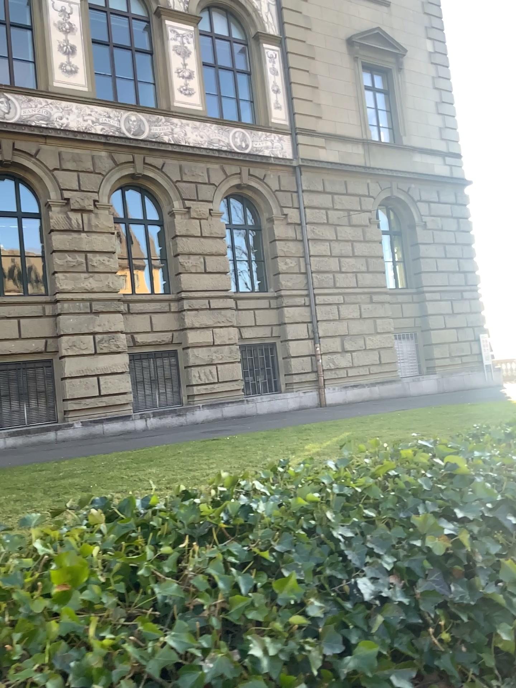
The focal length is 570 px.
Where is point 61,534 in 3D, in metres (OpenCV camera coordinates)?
(-0.43, 0.44, 1.26)

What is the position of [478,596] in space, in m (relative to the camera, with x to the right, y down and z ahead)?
(0.47, 0.55, 1.21)

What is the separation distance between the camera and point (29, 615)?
1021 millimetres

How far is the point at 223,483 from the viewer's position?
1.56 meters

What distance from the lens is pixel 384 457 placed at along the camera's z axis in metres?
1.79

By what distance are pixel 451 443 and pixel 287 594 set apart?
1.07 metres

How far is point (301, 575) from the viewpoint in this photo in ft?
3.81

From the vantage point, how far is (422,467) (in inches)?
65.6

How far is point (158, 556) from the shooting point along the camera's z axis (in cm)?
124

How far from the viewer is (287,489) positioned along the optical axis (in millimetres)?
1551

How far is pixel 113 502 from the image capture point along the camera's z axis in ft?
4.92

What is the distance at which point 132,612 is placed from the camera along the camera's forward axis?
3.48ft

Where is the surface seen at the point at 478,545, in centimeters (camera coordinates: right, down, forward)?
(52, 49, 132)

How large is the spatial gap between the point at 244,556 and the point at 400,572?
34 centimetres

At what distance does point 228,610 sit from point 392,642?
31 cm
